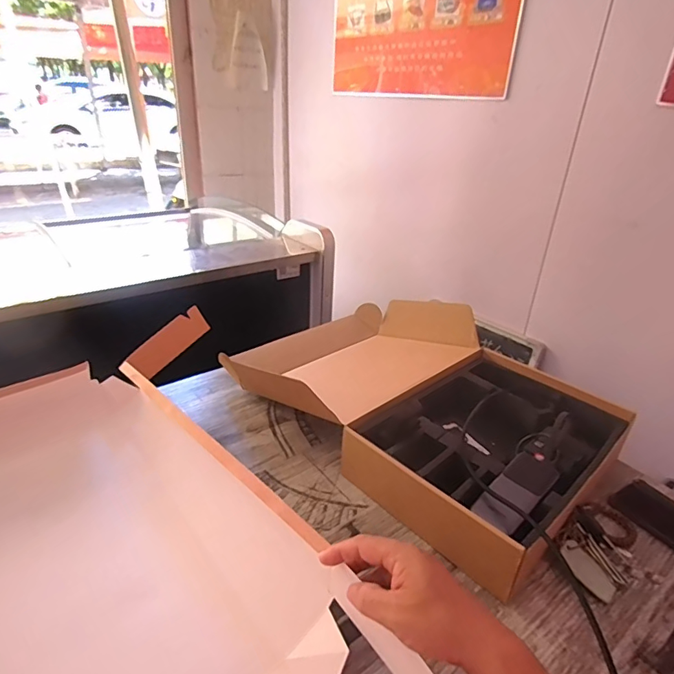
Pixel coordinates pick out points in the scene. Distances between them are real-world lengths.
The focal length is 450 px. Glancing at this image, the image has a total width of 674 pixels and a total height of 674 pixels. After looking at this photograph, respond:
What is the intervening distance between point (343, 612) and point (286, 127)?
2.17 metres

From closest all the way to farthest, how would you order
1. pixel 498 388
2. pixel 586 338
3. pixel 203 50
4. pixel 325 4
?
pixel 498 388
pixel 586 338
pixel 325 4
pixel 203 50

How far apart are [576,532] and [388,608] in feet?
1.03

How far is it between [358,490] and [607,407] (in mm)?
406

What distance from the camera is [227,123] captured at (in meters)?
2.24

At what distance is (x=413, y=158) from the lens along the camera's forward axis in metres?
1.75

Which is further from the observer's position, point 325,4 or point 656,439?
point 325,4

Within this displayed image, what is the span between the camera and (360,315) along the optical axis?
3.399 ft

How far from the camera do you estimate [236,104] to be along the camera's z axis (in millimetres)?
2211

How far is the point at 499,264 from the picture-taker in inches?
62.27

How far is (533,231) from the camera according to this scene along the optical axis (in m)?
1.42

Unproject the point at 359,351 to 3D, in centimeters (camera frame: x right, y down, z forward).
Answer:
(4.4, 2.8, 87.7)

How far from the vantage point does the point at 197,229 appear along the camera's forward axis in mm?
2120

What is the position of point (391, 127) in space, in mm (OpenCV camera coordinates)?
(211, -810, 1757)

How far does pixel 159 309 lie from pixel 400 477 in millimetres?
753

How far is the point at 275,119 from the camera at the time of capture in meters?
2.21

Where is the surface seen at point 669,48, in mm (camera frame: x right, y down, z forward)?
(732, -636, 1001)

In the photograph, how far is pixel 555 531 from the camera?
54.9 cm

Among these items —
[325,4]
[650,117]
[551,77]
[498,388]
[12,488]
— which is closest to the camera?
[12,488]

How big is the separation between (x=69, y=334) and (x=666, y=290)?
1480mm

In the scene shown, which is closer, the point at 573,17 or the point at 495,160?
the point at 573,17

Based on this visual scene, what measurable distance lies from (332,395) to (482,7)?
1.27 m

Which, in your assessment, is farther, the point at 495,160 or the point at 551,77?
the point at 495,160
